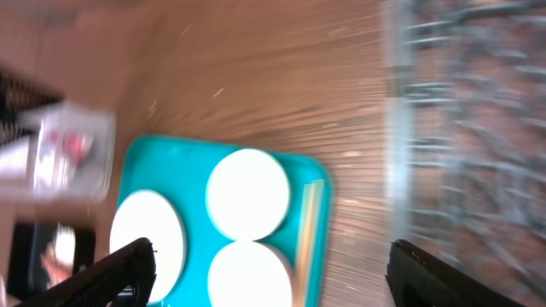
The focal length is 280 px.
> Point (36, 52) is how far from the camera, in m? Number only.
0.811
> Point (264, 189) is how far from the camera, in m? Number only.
0.370
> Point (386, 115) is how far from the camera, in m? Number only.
0.346
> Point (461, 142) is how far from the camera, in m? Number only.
0.300
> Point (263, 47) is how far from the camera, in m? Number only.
0.445
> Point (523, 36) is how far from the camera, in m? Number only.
0.285
